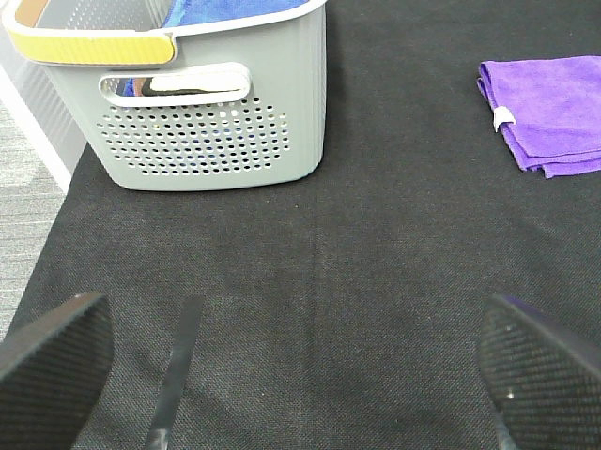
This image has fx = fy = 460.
The camera sees the spot at [490, 69] at a depth of 55.3 centimetres.
Judging by eye, the spot at [142, 100] is 39.3 centimetres from the camera.
Between the spot at [480, 269] and the spot at [427, 43], the one more in the foreground is the spot at [480, 269].
The distance from the camera to the spot at [348, 209] is 46.1 centimetres.
Going straight from the spot at [192, 271] to the spot at [142, 100] covers 15.8 centimetres.
The camera depth at the spot at [192, 271] is 43.1 centimetres.
